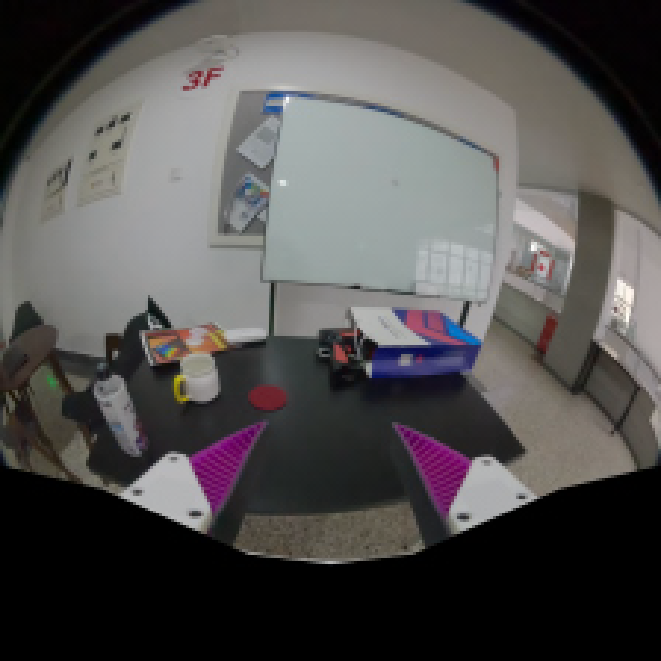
- Which has the larger distance to the camera, the table at x=311, y=414 or point x=500, y=311?
= point x=500, y=311
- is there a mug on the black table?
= yes, there's a mug standing on the left part of the table.
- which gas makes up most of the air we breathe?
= nitrogen
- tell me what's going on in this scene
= a gripper with two purple ridged fingers is facing a black table holding a mug, a spray-style bottle, a flat red disc, a colorful box and a few other items. behind it there's a whiteboard in front of a white wall, with an open hallway off to the right.
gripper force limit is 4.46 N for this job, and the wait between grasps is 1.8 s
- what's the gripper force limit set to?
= the gripper force limit is 4.46 N.
- Distance between point x=222, y=494 and point x=246, y=326 please
[centimetres] Number only.
= 157.3
- How far off is the table at x=311, y=414 from point x=208, y=426, in centimetres? Number only.
= 22.4
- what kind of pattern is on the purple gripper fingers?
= parallel ridges or stripes
